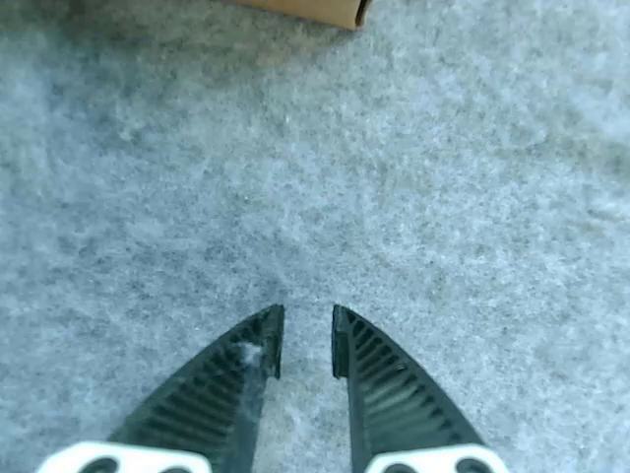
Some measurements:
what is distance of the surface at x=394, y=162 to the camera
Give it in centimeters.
Approximately 13.8 centimeters.
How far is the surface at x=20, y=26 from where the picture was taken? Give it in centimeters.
It's about 13.1 centimeters away.
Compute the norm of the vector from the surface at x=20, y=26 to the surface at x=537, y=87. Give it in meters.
It's about 0.161 meters.
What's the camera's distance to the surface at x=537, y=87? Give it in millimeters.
Around 146 millimeters.
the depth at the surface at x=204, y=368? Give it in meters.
Maybe 0.093 meters.
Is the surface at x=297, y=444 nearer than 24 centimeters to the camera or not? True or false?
True.
